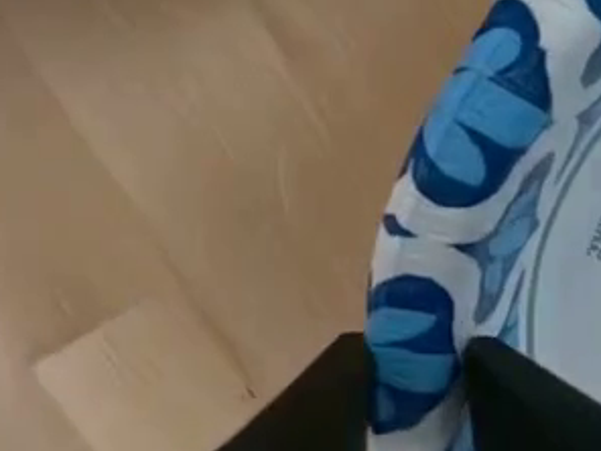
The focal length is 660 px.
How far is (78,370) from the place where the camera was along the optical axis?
0.156 metres

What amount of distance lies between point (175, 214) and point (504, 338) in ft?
0.236

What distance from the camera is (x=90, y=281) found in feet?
0.492

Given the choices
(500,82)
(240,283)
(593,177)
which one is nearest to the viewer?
(500,82)

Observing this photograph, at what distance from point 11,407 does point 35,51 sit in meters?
0.084

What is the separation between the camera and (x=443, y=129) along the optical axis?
81 millimetres

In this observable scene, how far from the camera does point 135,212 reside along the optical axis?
5.65 inches

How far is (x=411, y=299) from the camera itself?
3.47 inches

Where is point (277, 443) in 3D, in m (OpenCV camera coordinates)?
(-0.002, 0.023, 0.068)

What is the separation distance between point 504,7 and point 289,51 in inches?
2.25

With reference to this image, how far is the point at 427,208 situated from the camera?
0.084 metres

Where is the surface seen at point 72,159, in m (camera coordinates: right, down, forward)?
(-0.047, -0.014, 0.143)

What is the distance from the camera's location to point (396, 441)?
0.311ft

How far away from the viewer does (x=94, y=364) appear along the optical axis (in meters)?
0.155

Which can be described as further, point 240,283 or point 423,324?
point 240,283

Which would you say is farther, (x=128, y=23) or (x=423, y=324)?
(x=128, y=23)

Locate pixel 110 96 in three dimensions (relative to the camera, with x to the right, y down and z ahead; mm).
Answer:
(-38, -26, 138)

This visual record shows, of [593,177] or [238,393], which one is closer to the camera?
[593,177]

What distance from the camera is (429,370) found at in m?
0.091

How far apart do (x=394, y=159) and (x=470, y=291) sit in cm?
4.6

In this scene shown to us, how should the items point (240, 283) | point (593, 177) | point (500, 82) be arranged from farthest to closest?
point (240, 283) > point (593, 177) > point (500, 82)

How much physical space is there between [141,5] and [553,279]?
97 millimetres

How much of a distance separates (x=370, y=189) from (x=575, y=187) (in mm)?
40
